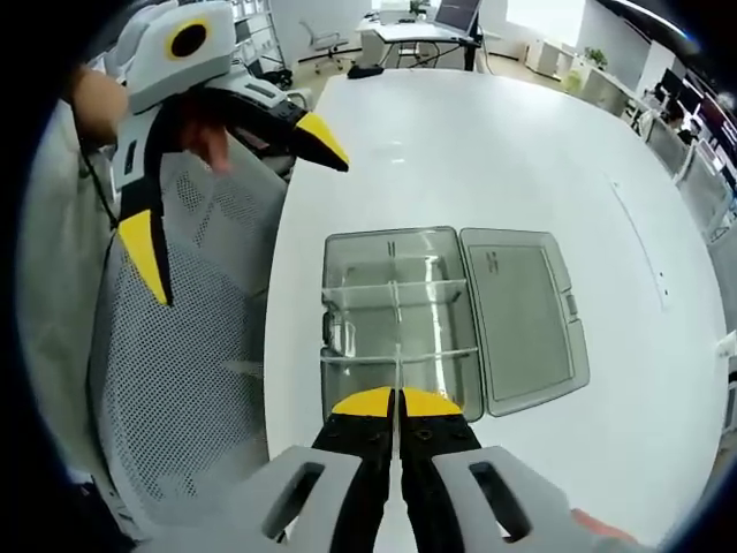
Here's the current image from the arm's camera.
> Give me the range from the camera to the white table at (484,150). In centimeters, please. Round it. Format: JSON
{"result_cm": 32}
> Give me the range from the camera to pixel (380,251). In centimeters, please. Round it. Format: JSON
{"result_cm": 24}
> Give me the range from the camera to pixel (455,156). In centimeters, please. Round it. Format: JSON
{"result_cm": 31}
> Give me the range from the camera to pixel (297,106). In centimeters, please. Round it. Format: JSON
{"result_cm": 13}
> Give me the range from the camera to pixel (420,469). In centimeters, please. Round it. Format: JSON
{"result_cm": 5}
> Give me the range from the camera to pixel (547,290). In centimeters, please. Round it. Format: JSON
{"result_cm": 21}
